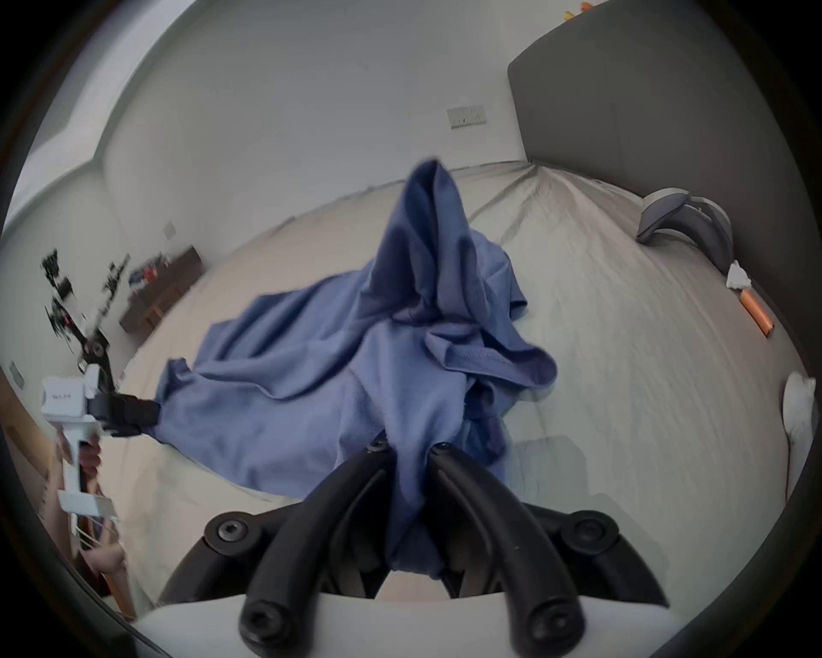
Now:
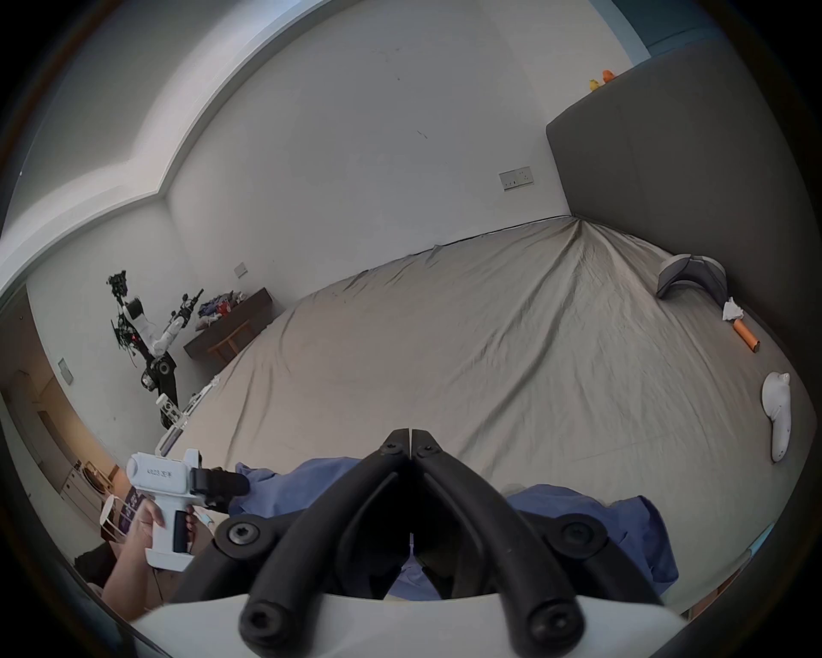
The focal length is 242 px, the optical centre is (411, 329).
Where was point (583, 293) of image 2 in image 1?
[532, 227]
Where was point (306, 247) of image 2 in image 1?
[232, 196]
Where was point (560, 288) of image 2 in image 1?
[500, 221]
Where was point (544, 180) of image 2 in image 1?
[499, 122]
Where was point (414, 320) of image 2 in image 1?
[313, 264]
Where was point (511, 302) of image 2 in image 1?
hidden
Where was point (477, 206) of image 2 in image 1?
[418, 144]
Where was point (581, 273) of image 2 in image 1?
[532, 207]
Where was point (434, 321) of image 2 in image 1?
[332, 264]
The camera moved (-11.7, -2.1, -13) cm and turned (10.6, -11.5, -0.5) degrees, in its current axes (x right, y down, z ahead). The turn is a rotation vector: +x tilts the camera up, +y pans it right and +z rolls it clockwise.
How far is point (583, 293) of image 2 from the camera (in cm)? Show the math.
In image 1: (532, 227)
Lens distortion: too large to triangulate
Estimated depth ≈ 44.2 cm
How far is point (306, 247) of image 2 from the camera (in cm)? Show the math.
In image 1: (232, 196)
Lens distortion: too large to triangulate
Estimated depth ≈ 155.0 cm
